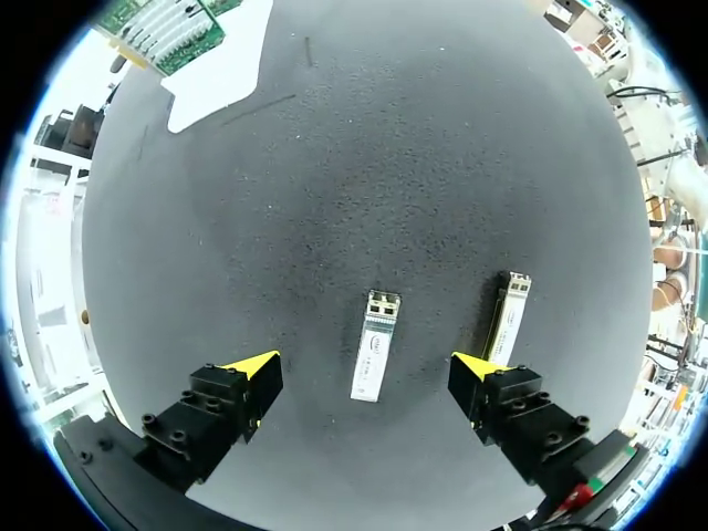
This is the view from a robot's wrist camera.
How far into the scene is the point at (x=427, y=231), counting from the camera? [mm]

Its depth is about 109 mm.

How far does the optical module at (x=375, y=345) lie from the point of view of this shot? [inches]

Close to 4.1 in.

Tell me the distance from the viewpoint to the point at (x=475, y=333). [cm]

11.0 cm from the camera.

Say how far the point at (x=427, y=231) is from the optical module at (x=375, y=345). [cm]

My estimate is 5.9 cm.

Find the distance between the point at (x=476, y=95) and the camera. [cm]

It's about 10.4 cm away.

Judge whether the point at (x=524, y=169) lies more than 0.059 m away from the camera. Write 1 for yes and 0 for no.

1

